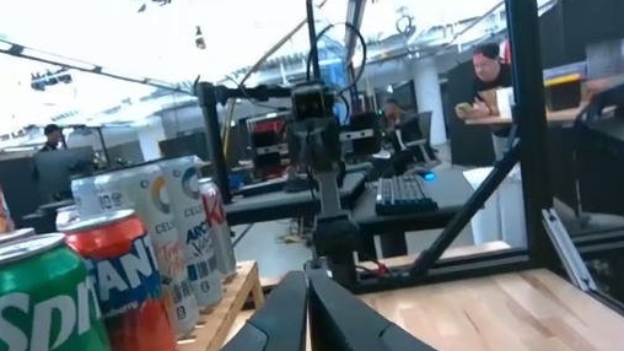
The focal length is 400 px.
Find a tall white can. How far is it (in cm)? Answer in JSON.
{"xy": [181, 172], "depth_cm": 38.2}
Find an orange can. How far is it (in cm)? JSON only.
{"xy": [109, 239], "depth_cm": 26.5}
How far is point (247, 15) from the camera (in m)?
4.646
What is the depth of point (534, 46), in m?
0.633
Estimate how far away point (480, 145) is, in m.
3.966
